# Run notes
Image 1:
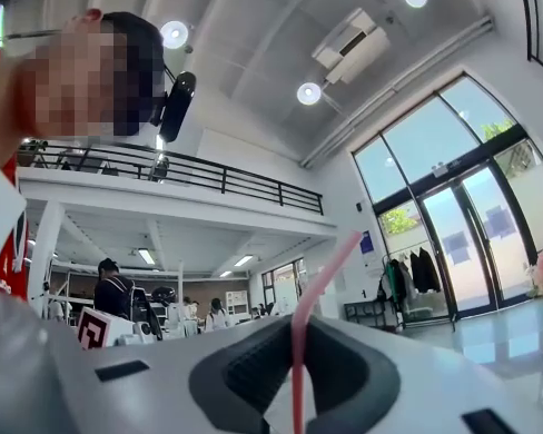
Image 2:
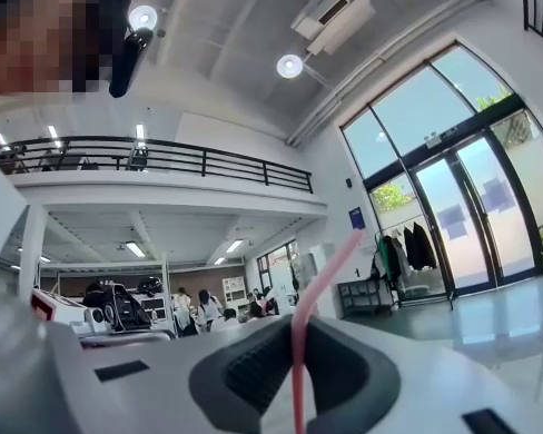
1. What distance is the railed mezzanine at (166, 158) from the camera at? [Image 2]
The camera sees the railed mezzanine at (166, 158) at a depth of 2.86 m.
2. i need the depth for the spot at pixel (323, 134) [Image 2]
The distance between the lens and the spot at pixel (323, 134) is 4.12 m.
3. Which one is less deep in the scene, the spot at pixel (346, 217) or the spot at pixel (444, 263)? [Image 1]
Of the spot at pixel (444, 263) and the spot at pixel (346, 217), the one nearer the lens is the spot at pixel (444, 263).
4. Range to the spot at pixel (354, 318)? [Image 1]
The spot at pixel (354, 318) sits 2.87 m from the camera.
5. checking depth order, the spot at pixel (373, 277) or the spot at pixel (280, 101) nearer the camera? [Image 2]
Between the spot at pixel (373, 277) and the spot at pixel (280, 101), the one more in the foreground is the spot at pixel (373, 277).
